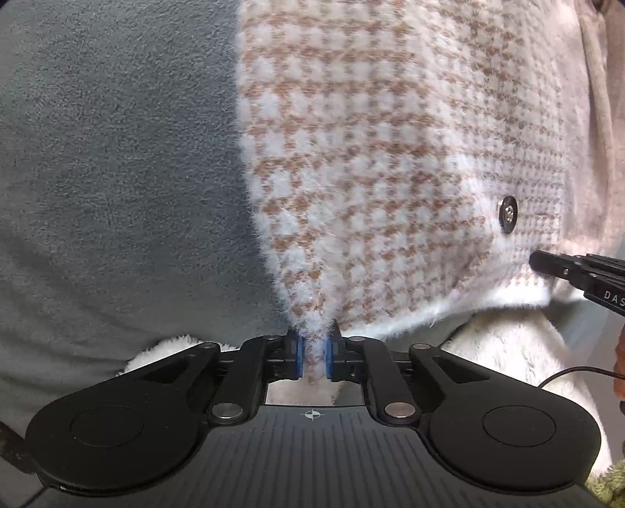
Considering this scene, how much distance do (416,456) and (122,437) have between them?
6.5 centimetres

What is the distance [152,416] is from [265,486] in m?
0.03

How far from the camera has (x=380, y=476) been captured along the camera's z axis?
0.04m

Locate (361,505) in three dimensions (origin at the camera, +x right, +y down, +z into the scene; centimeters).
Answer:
(0.9, 4.5, 3.8)

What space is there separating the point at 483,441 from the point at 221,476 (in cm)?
5.7

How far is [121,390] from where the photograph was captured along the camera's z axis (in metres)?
0.06

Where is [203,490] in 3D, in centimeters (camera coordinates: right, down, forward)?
(-2.1, 4.4, 3.9)

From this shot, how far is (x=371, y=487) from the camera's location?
0.136 feet

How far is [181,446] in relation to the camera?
49mm

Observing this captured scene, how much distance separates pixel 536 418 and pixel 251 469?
0.227 ft

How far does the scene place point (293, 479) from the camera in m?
0.04

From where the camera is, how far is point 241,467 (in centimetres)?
4.6

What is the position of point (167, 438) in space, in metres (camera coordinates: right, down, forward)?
(-0.032, 0.041, 0.050)

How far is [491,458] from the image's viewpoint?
0.138ft

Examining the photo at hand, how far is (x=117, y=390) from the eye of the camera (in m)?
0.06

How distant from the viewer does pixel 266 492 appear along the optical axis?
4.0cm
